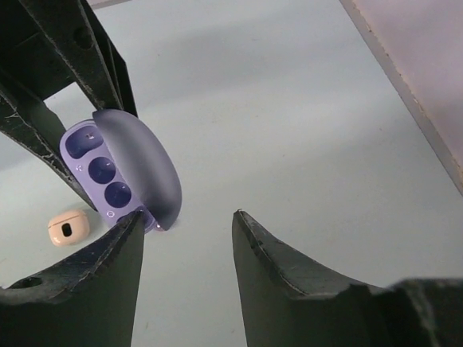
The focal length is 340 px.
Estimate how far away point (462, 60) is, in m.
0.443
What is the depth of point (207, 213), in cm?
47.9
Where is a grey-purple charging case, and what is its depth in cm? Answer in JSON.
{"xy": [115, 156], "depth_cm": 14.6}
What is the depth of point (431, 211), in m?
0.464
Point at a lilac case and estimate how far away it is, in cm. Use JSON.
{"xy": [84, 150], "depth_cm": 16.7}
